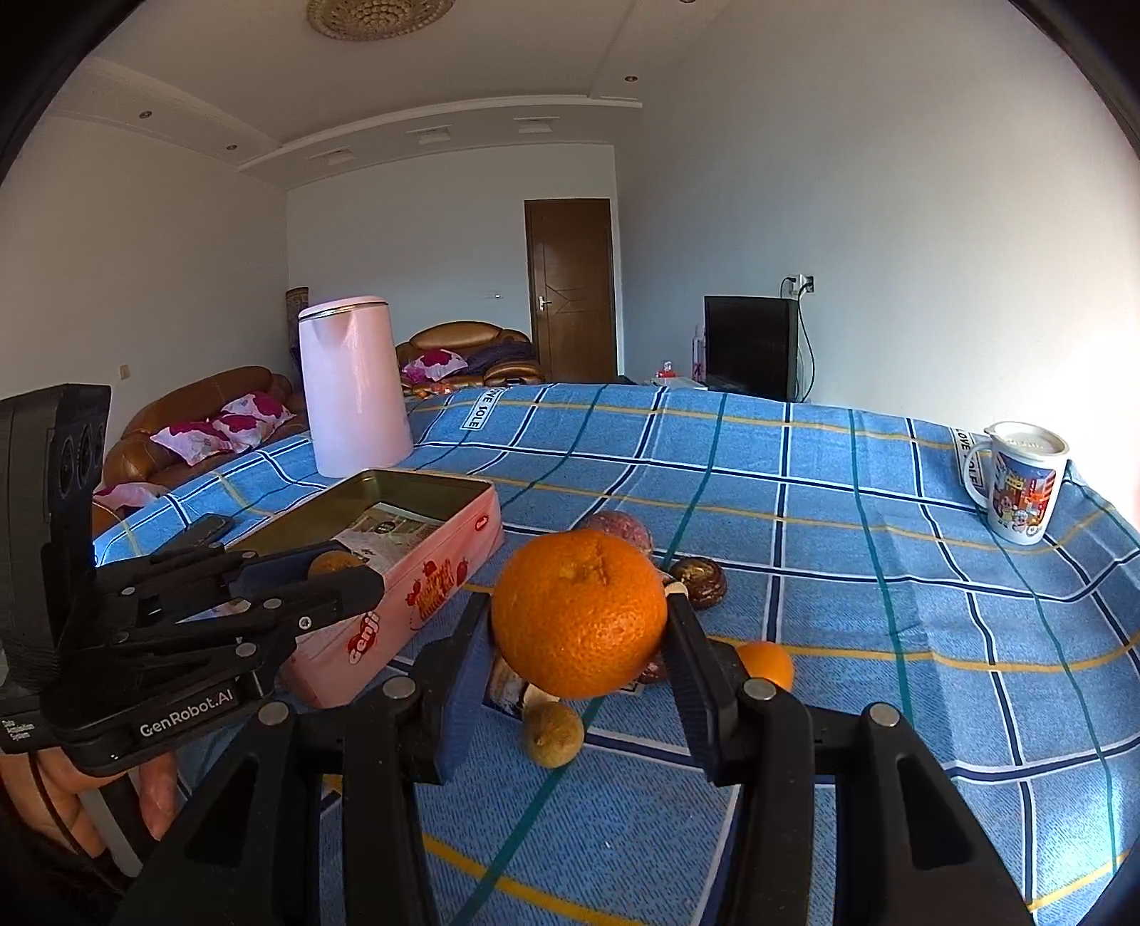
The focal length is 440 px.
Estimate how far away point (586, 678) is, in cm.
9.4
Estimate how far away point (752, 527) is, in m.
0.333
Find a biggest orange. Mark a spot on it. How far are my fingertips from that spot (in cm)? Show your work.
Where the fingertips would meet: at (579, 611), depth ≈ 12.9 cm
Biggest orange: at (579, 599), depth ≈ 9.7 cm
Ahead = object depth - fingertip depth = 9.7 - 12.9 = -3.2 cm
Right of the fingertips ≈ 0.0 cm
Down from the fingertips ≈ -1.2 cm
Total distance = √(ahead² + right² + down²) = √((-3.2)² + 0.0² + (-1.2)²) = 3.4 cm
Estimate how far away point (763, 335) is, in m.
1.612
